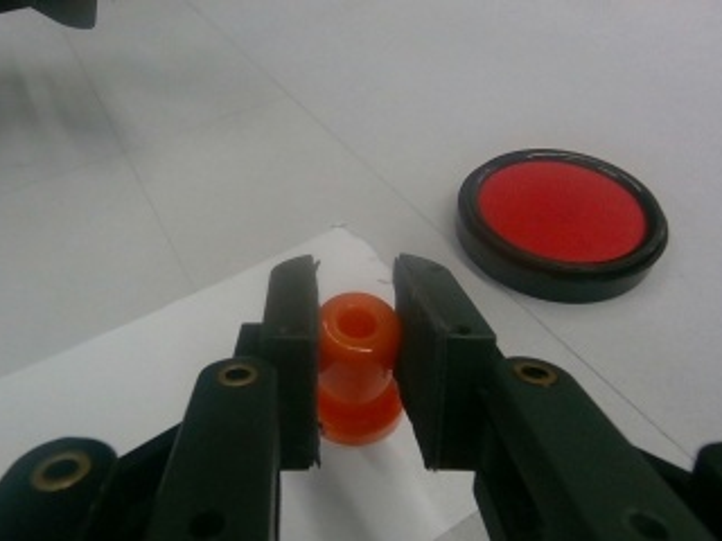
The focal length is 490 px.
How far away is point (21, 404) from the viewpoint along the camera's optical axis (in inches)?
5.56

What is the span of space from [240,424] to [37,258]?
0.564 feet

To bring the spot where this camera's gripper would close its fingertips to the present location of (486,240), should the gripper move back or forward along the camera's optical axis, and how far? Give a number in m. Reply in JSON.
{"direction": "forward", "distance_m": 0.059}

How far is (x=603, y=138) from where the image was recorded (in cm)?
23.2

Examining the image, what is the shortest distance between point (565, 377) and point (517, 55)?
263mm

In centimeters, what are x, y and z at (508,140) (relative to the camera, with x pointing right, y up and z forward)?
(6.7, 6.0, 23.2)

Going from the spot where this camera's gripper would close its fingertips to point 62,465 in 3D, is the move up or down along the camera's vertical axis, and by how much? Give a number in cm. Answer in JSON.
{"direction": "down", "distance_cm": 1.7}

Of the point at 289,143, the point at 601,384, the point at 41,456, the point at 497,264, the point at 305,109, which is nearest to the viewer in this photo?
the point at 41,456

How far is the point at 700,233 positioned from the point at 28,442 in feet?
0.774

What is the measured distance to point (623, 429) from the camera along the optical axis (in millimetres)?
140

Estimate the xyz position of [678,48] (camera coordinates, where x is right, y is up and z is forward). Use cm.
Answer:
(17.5, 12.3, 28.9)

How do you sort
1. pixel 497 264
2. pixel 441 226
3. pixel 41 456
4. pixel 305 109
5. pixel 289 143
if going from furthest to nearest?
1. pixel 305 109
2. pixel 289 143
3. pixel 441 226
4. pixel 497 264
5. pixel 41 456

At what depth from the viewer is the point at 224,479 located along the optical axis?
0.050m

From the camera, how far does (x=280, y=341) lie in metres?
0.073

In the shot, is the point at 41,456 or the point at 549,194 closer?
the point at 41,456

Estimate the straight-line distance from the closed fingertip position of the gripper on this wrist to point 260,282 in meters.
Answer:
0.071

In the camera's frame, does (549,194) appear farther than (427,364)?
Yes

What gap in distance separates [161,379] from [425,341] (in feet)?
0.335

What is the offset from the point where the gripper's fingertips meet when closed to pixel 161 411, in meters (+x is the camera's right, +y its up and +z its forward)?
(-0.057, -0.036, 0.029)

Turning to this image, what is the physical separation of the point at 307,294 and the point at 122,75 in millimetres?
271

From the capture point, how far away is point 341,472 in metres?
0.131

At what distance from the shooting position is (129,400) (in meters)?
0.143

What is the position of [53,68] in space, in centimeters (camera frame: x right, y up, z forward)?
(-19.7, 12.9, 29.4)

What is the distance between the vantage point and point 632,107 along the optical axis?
9.80 inches

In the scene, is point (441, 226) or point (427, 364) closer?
point (427, 364)

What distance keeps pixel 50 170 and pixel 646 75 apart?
0.306 meters

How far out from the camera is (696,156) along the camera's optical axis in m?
0.222
